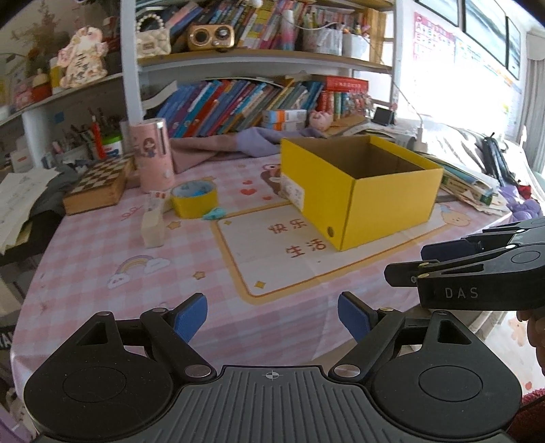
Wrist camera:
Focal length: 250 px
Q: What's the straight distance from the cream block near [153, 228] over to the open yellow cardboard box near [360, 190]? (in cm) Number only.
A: 31.0
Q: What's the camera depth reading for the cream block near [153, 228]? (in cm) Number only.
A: 36.5
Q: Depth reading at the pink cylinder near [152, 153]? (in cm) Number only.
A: 48.8
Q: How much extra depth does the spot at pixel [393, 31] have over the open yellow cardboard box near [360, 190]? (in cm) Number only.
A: 36.1
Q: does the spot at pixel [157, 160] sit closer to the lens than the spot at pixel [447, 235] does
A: No
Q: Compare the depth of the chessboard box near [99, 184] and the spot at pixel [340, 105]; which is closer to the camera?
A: chessboard box near [99, 184]
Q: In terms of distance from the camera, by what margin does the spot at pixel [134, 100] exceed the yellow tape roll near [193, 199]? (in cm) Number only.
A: 13.0
